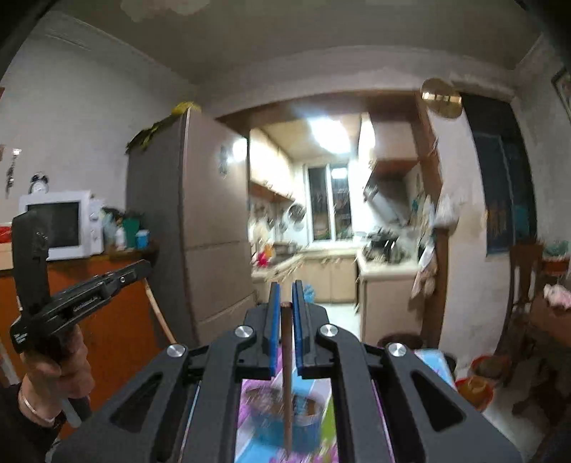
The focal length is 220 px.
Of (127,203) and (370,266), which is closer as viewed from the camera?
(127,203)

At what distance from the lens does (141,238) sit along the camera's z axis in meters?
0.872

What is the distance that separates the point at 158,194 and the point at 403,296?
5.851ft

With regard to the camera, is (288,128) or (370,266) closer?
(370,266)

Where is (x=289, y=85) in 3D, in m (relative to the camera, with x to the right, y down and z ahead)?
(0.032, -1.117, 1.414)

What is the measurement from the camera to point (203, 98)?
1.644 m

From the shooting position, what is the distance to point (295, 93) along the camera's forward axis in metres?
1.403

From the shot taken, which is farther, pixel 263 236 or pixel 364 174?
pixel 263 236

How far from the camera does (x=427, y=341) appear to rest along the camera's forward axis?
4.248 ft

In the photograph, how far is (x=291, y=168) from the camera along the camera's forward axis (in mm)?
3503

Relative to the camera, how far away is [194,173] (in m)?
0.955

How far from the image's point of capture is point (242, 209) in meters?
1.350

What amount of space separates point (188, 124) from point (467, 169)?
172.7cm

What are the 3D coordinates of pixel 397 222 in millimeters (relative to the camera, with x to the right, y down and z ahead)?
(1290, -110, 2295)

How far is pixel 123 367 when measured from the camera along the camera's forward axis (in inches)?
25.81

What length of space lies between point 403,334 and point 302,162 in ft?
10.023

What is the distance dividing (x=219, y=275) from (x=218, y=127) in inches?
32.72

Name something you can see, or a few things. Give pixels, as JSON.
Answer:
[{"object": "blue perforated utensil holder", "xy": [271, 424]}, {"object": "table", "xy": [245, 410]}]
